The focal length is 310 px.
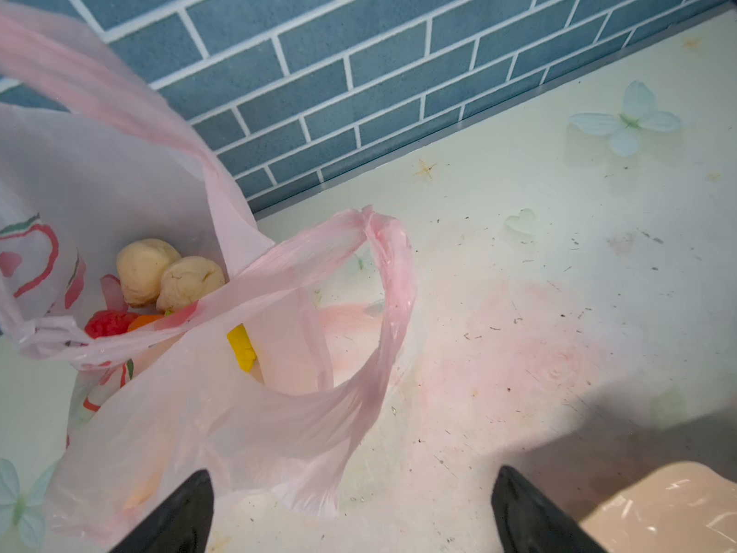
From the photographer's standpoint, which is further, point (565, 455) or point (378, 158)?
point (378, 158)

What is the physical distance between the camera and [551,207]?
1.302 feet

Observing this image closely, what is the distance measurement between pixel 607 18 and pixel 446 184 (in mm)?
258

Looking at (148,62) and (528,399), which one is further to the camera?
(528,399)

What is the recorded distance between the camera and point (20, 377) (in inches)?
15.18

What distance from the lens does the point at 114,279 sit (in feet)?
1.243

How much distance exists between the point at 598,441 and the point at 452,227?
9.99 inches

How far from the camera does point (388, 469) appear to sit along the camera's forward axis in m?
0.298

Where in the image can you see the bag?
(209, 430)

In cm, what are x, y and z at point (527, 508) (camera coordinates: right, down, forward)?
(3.8, 5.2, 7.3)

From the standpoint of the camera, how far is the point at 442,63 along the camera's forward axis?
369 millimetres

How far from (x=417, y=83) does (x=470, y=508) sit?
0.423 metres

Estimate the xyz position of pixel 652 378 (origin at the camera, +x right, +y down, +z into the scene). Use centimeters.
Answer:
(27.8, 9.4, 31.3)

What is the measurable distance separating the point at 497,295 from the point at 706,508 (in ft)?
0.716

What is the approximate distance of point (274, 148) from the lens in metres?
0.370

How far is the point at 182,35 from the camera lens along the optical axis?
0.830ft

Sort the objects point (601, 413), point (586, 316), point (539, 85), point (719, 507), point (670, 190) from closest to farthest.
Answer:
1. point (719, 507)
2. point (601, 413)
3. point (586, 316)
4. point (670, 190)
5. point (539, 85)

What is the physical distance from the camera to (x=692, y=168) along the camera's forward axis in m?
0.399
